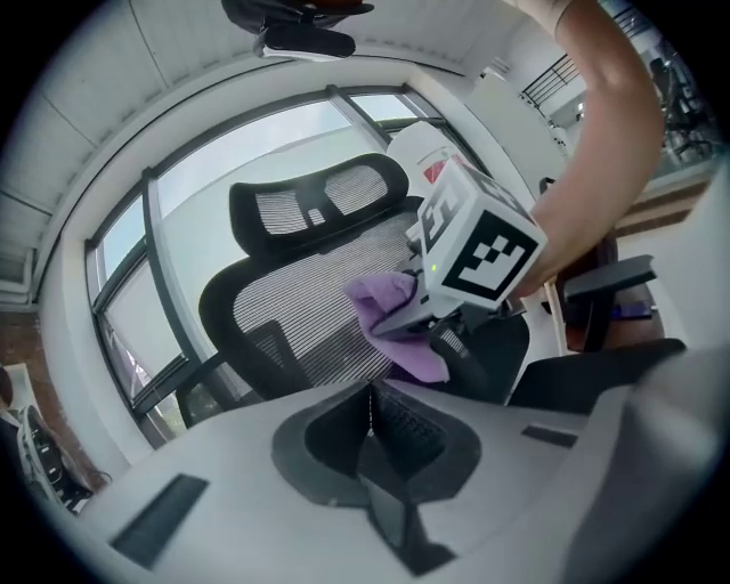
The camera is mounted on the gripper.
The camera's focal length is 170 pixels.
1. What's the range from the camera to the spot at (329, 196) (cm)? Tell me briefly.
Depth: 32.0 cm.
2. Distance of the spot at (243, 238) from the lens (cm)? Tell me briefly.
About 18.8 cm from the camera.
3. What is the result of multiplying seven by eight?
Seven multiplied by eight equals fifty-six.
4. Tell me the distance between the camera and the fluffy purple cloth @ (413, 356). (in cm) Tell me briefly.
Somewhere near 21.5 cm.
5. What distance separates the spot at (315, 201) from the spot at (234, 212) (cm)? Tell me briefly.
approx 16.8 cm
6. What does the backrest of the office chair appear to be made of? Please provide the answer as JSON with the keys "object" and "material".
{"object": "office chair backrest", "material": "mesh"}
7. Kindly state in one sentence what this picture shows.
The picture shows a marker-covered handheld device holding a purple cloth against a black office chair near large windows, seen through a fisheye lens.
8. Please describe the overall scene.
The photo is a fisheye view of an indoor room with large dark-framed windows and a black office chair with a headrest. A person's arm extends from the upper right towards a device bearing a cube with black-and-white markers, and a purple cloth is held against the chair. A pale gripper with dark jaws occupies the foreground.
